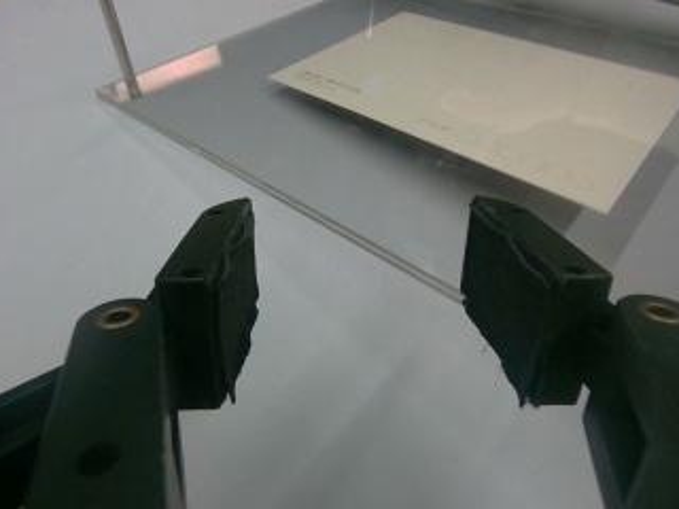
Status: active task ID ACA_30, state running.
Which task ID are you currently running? The active task ID is ACA_30.
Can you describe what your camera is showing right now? Two dark gripper fingers are open in front of a clear sheet with a cream card on it, above a pale grey surface.
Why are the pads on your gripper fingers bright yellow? They aren't yellow; they're dark, nearly black.
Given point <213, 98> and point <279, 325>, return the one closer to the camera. Point <279, 325>.
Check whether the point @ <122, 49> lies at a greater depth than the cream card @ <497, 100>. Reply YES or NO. NO.
